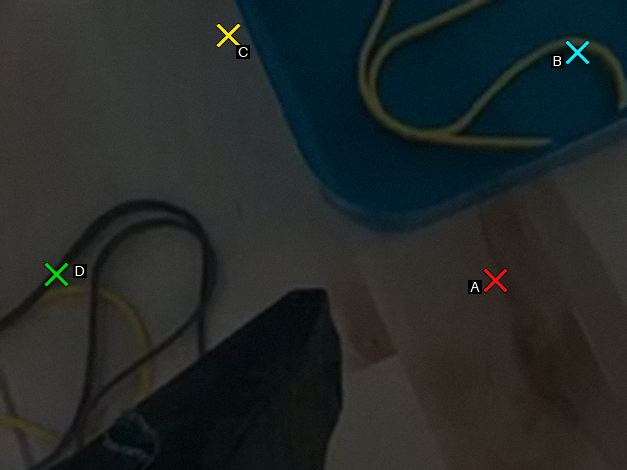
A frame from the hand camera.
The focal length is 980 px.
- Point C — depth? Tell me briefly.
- Depth: 255 millimeters.
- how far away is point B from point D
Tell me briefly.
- ~141 millimeters
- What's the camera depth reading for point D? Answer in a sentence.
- It's roughly 243 millimeters from the lens.
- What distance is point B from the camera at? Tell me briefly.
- 249 millimeters from the camera.
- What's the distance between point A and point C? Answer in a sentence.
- I'd say 92 millimeters.
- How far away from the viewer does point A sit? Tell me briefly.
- Maybe 241 millimeters.
